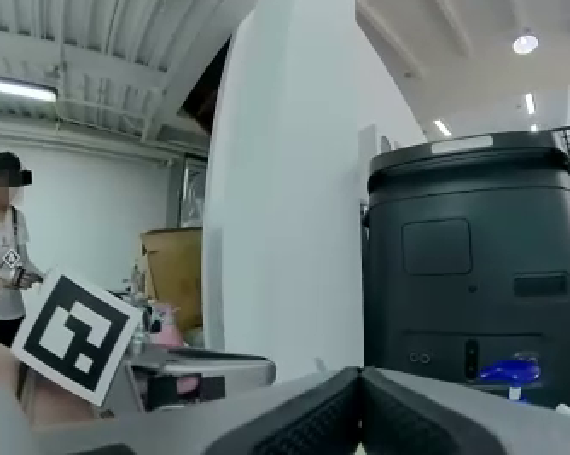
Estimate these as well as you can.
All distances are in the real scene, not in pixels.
Give an estimate of the distance between the spot at pixel column 425, row 77 and the spot at pixel column 191, row 143.
Answer: 516.2 centimetres
How far is the spot at pixel column 523, row 283 from where the picture was taken?
Answer: 36.1 centimetres
Any idea how far the spot at pixel column 523, row 283 is from the spot at pixel column 526, row 273?
Answer: 2.3 centimetres
i need the depth for the spot at pixel column 425, row 77
Answer: 490.3 centimetres
How far into the scene is the spot at pixel column 191, row 305, counting from the camera?
Answer: 150.3 centimetres
